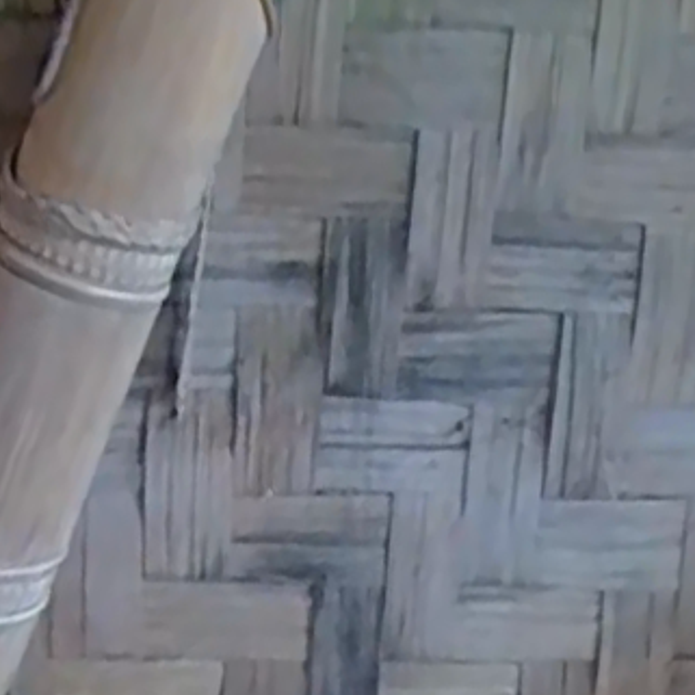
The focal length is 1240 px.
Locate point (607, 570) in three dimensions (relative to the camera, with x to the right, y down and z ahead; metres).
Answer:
(0.129, 0.111, 0.622)

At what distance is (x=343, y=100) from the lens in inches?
21.60

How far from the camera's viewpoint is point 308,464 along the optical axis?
598 mm

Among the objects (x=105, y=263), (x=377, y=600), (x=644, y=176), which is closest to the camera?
(x=105, y=263)

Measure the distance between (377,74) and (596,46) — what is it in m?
0.098

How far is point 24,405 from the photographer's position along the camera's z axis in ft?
1.638

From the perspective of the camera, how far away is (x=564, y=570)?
0.621m

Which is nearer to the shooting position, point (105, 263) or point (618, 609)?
point (105, 263)

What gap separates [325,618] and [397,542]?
0.052 metres

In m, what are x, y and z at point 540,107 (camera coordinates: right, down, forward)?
(0.087, -0.108, 0.552)

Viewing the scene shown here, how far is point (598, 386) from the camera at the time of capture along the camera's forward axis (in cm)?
59.3

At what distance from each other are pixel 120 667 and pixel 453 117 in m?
0.317

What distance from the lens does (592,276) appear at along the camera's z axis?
574 millimetres

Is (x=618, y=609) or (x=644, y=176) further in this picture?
(x=618, y=609)

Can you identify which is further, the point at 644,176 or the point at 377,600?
the point at 377,600

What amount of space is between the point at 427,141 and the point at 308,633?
0.823ft

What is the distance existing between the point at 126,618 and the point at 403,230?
0.237 metres

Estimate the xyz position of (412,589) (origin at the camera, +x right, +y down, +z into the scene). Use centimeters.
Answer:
(3.2, 12.0, 62.0)

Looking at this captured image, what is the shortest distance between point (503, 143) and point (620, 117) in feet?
0.178

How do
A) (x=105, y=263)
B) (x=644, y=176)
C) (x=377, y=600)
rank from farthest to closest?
(x=377, y=600), (x=644, y=176), (x=105, y=263)

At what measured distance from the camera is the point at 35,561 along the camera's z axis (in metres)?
0.532

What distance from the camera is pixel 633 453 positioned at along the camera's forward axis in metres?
0.603

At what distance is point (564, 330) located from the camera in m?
0.582
